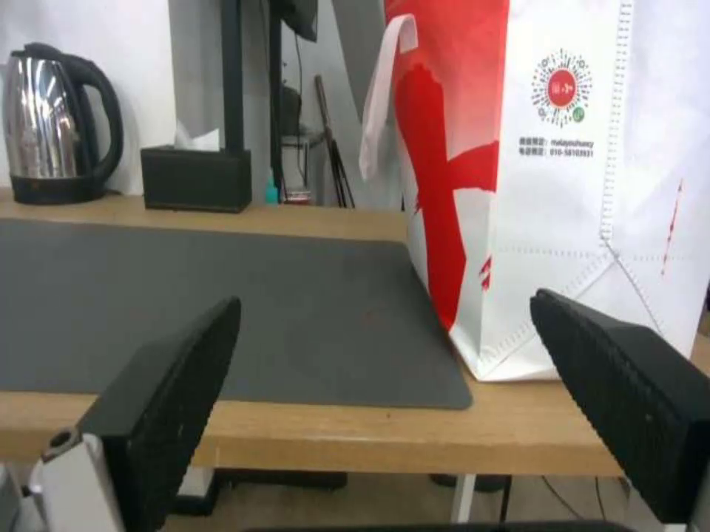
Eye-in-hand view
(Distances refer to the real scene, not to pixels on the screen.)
[request] How far off is pixel (85, 490) from pixel (510, 322)? A rough figure will do.
[reply] around 30cm
[request] So how far away from us is pixel (85, 490) in this picture? A rough figure will do.
[reply] around 6cm
[request] What's the z-distance of pixel (354, 300) from the camera? A rough figure will do.
[reply] around 45cm
[request] Next: pixel (46, 149) or pixel (510, 322), which is closer to the camera?
[reply] pixel (510, 322)
